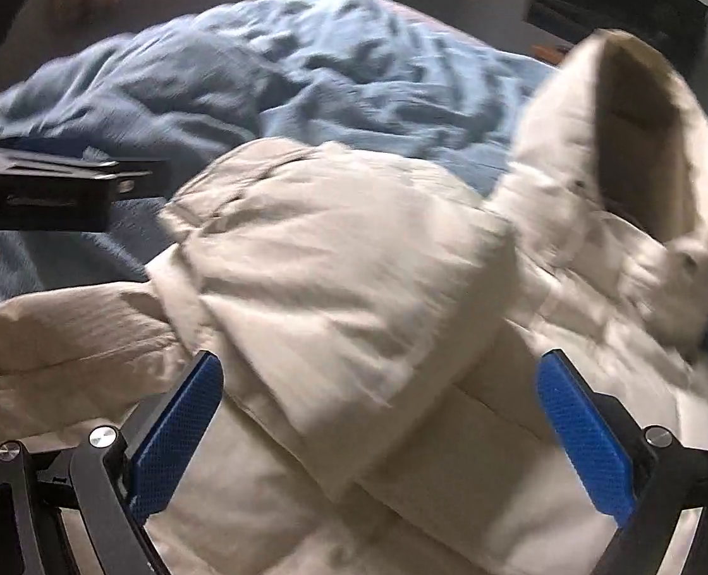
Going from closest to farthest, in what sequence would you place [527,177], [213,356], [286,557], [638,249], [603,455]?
[603,455] < [213,356] < [286,557] < [638,249] < [527,177]

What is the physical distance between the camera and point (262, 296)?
0.189 meters

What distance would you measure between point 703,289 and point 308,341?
0.321m

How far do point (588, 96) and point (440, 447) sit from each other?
0.319 metres

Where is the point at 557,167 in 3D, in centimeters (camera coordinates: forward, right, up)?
(30.0, 18.1, 10.4)

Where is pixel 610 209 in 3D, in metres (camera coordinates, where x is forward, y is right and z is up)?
(0.288, 0.227, 0.065)

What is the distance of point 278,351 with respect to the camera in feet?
0.575

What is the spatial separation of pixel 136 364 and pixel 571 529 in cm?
26.4

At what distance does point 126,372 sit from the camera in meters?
0.187

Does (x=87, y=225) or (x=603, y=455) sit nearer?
(x=603, y=455)

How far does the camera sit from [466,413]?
209 millimetres

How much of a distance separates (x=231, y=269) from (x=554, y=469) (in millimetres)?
212

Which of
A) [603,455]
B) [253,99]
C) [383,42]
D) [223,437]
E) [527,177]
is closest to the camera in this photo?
[603,455]

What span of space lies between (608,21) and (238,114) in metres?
1.465

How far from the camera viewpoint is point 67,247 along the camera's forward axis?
21.9 cm

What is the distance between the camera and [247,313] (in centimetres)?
18.8

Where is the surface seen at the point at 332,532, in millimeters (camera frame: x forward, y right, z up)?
(179, -13, -132)

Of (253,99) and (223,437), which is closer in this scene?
(223,437)

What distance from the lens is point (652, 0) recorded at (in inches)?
31.05

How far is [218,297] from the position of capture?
0.652ft

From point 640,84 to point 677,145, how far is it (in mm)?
88

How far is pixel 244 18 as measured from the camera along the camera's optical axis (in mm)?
608
